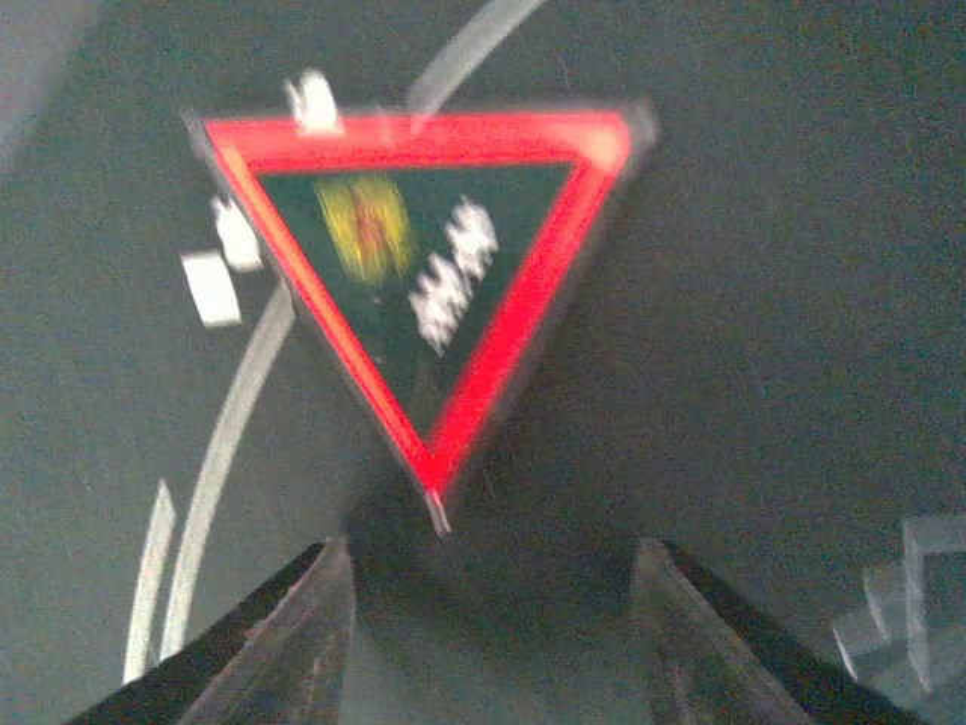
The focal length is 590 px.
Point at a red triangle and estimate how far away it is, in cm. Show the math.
Location: (601, 142)
Edges: (426, 123), (439, 495)
Apparent span = sqrt((439 - 426)^2 + (495 - 123)^2) = 372 px
Real span ≈ 5.6 cm
Distance from the camera = focal length * real span / apparent span = 590 * 5.6 / 372 = 8.9 cm
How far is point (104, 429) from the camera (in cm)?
9.6
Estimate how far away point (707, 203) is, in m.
0.094
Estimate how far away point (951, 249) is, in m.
0.095
